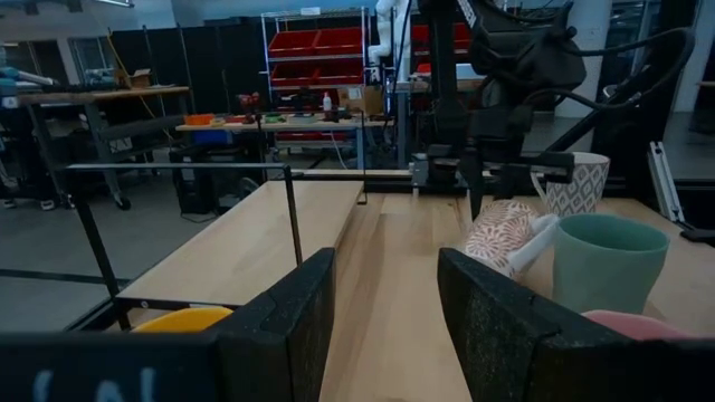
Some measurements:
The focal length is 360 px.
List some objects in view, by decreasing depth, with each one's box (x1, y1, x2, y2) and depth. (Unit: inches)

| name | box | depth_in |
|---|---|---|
| cardboard box | [115, 69, 151, 88] | 148.7 |
| red storage bin | [270, 64, 318, 87] | 148.3 |
| red storage bin | [268, 30, 320, 58] | 146.1 |
| red storage bin | [317, 61, 363, 85] | 144.9 |
| red storage bin | [315, 28, 362, 55] | 144.3 |
| cardboard box | [337, 86, 383, 116] | 121.0 |
| green cup | [553, 213, 669, 314] | 12.2 |

